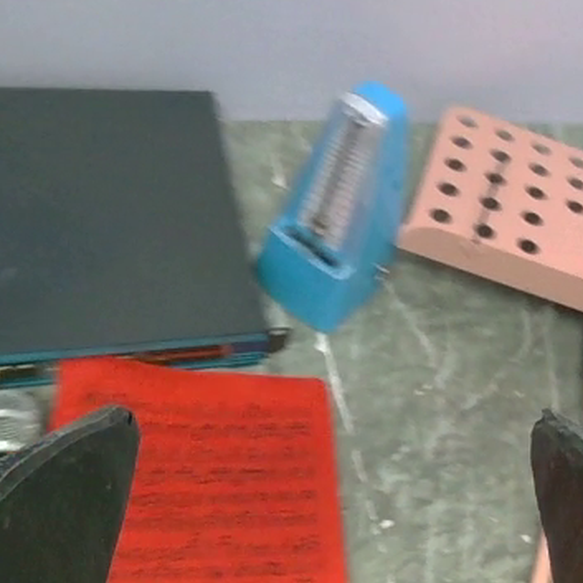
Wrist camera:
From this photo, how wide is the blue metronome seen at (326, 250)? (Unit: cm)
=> 9.5 cm
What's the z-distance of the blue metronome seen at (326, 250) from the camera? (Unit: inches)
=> It's about 22.8 in away.
